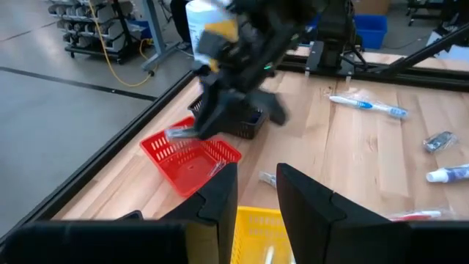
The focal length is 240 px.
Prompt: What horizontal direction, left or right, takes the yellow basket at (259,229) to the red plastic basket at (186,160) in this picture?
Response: left

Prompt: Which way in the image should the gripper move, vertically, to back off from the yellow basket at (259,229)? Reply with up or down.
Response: up

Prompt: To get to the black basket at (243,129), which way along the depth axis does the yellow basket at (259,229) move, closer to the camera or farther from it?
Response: farther

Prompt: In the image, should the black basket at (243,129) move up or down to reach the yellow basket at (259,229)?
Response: down

